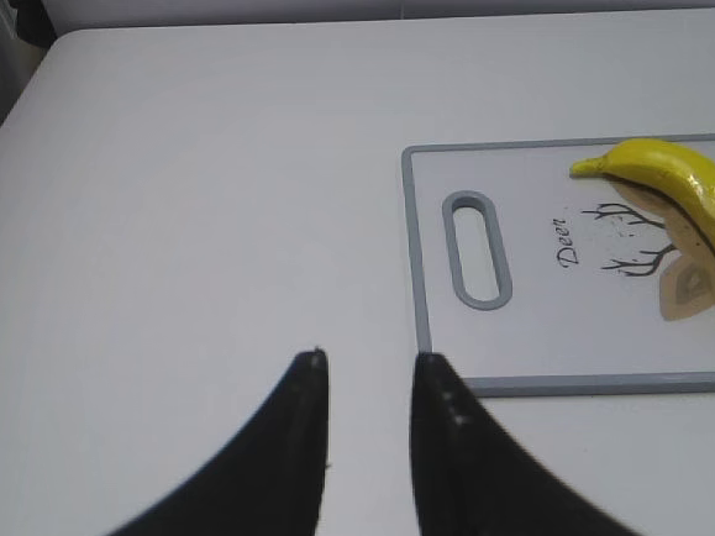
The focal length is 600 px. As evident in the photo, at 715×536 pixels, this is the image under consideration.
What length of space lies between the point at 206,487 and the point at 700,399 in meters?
0.367

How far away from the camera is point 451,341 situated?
393mm

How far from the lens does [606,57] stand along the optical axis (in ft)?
1.912

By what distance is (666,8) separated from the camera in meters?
0.655

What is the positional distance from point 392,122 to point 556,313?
0.236 metres

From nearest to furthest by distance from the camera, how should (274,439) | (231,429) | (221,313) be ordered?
1. (274,439)
2. (231,429)
3. (221,313)

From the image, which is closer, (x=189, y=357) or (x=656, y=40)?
(x=189, y=357)

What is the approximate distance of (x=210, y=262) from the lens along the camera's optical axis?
1.484ft

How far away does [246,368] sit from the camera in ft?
1.293

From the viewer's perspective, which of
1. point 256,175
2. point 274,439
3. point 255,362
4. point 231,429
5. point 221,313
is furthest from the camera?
point 256,175

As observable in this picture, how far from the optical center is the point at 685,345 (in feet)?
1.251

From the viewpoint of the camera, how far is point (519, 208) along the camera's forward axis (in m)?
0.460

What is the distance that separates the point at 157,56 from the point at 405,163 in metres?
0.318

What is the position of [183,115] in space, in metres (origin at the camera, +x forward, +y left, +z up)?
(0.569, 0.165, 0.145)

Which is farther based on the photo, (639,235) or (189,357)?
(639,235)

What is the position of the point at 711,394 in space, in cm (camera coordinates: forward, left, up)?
(36.6, -21.0, -7.5)

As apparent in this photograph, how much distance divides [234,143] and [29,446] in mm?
288

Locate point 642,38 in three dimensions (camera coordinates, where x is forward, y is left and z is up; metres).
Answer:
(0.599, -0.284, 0.229)

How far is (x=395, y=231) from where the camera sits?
0.460 m

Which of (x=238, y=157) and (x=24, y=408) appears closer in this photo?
(x=24, y=408)

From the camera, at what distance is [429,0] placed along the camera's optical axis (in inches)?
25.87

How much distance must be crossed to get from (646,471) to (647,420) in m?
0.031

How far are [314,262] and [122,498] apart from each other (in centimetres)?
19.2
